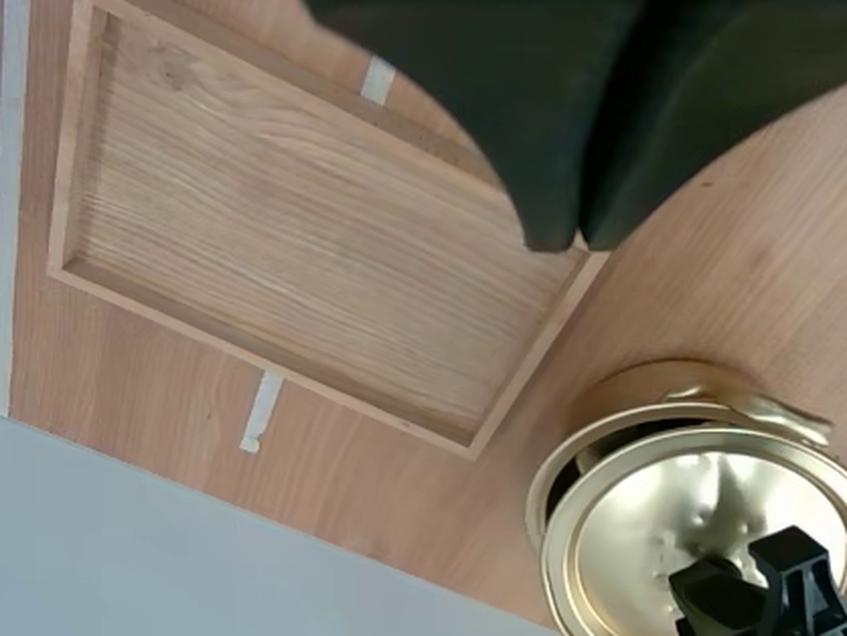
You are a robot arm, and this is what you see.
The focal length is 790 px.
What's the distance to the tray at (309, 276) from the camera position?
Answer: Estimated at 420 mm.
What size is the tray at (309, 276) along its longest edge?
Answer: About 257 mm, I think.
